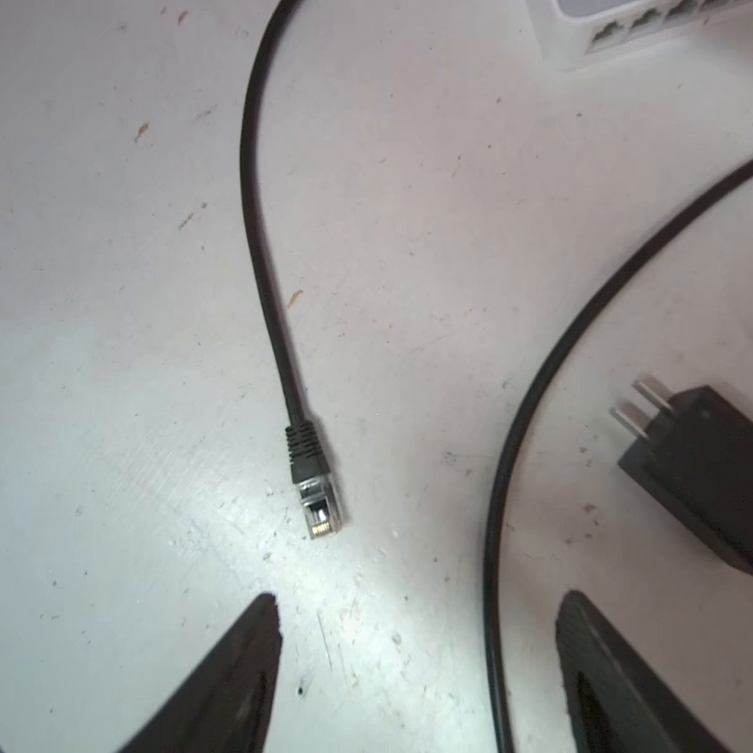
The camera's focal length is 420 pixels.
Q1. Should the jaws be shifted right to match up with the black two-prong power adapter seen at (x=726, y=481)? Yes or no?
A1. yes

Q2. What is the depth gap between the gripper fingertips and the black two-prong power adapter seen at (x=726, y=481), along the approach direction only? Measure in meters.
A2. 0.042m

